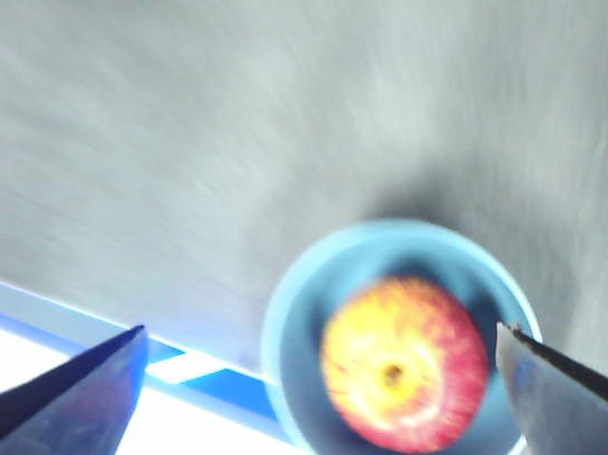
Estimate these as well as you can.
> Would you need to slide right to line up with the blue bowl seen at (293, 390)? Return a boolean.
False
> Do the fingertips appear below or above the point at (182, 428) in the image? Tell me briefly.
The fingertips appear above the point at (182, 428) in the image.
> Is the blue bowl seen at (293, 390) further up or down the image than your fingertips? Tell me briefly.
In the image, the blue bowl seen at (293, 390) appears further down.
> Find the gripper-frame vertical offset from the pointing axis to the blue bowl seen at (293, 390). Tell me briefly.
Go 8.1 centimeters down.
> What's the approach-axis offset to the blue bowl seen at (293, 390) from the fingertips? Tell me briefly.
8.3 centimeters or so.
